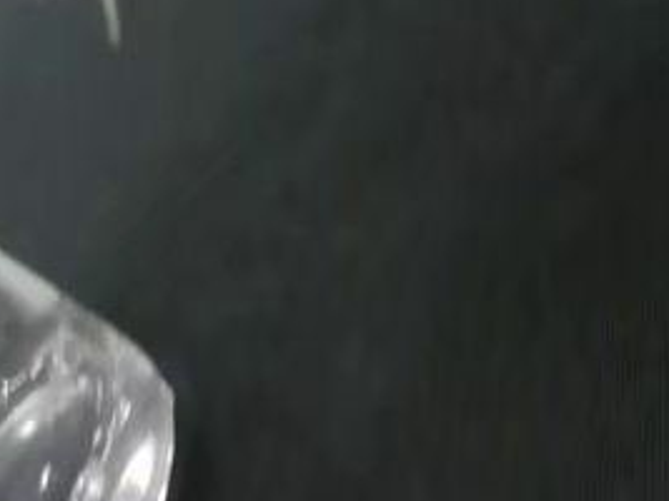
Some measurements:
depth at the spot at (522, 169) = 0.189 m
deeper of the dark cloth at pixel (514, 412) and the spot at (121, 51) = The spot at (121, 51)
which nearer the spot at (88, 161) vs the spot at (239, 234) = The spot at (239, 234)
distance camera to the spot at (417, 154) = 0.208 m
